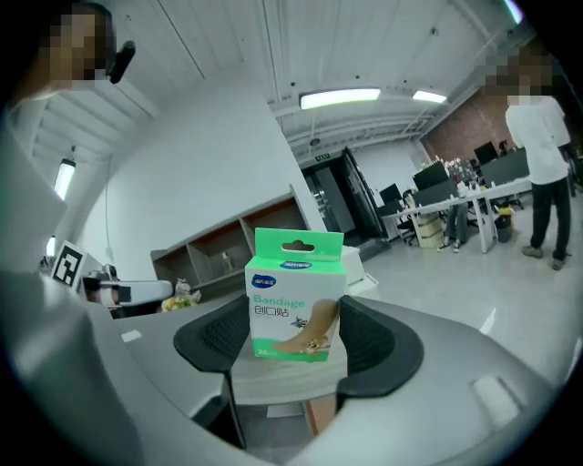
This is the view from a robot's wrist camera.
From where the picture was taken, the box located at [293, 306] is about 84 mm away.
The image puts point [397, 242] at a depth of 2999 mm.
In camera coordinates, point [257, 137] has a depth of 713 mm.
